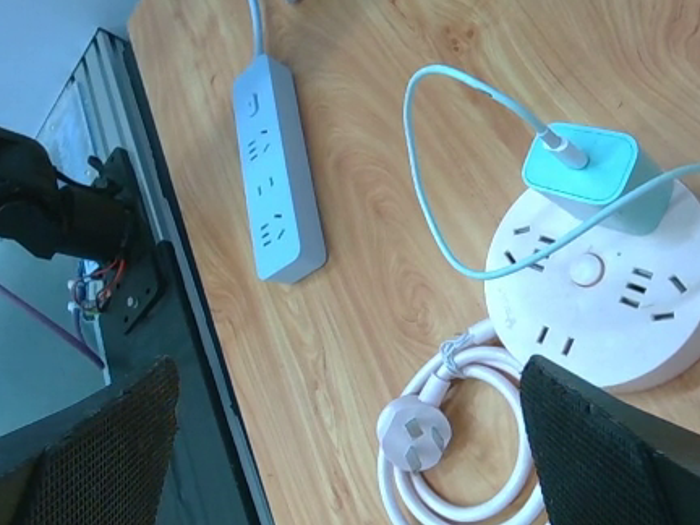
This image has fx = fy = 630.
Query: Jaw opening for the small white plug at pixel (415, 431)?
A) 38 mm B) 22 mm
Result: A)
Query: For my depth test, please say which of the teal charger at pixel (616, 169) and the small white plug at pixel (415, 431) is the farther object.
A) the small white plug B) the teal charger
Result: A)
Query: How far is the teal charger at pixel (616, 169) away from the small white plug at pixel (415, 431)?
A) 156 mm B) 305 mm
Result: A)
